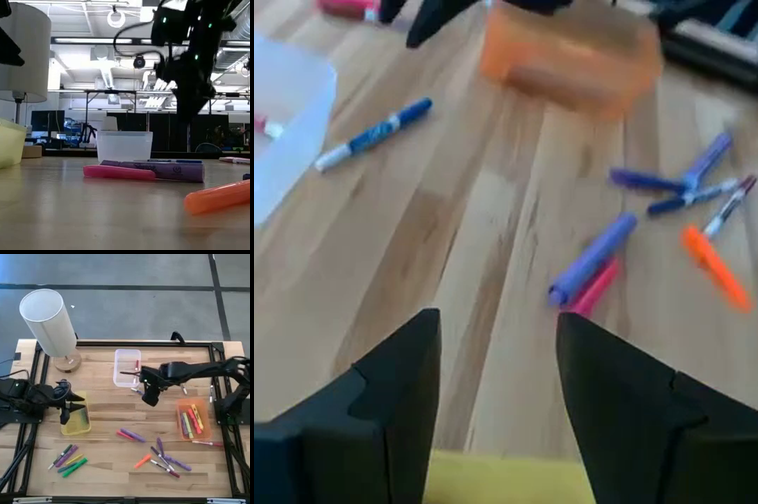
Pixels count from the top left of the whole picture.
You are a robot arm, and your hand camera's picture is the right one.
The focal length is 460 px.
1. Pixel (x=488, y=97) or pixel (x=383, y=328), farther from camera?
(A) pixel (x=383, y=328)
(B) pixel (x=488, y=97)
(B)
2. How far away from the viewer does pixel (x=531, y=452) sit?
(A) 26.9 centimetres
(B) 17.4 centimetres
(A)
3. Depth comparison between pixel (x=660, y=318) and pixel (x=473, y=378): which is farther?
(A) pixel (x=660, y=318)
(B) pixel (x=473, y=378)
(A)
